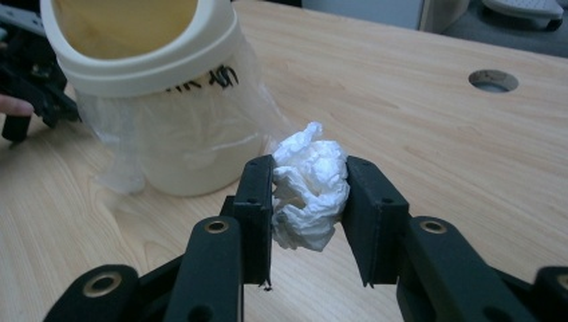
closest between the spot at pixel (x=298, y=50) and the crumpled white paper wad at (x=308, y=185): the crumpled white paper wad at (x=308, y=185)
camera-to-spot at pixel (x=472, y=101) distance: 0.32 metres
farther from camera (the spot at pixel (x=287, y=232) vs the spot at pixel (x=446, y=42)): the spot at pixel (x=446, y=42)
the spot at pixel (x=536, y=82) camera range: 0.33 metres
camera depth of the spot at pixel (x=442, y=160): 0.27 metres
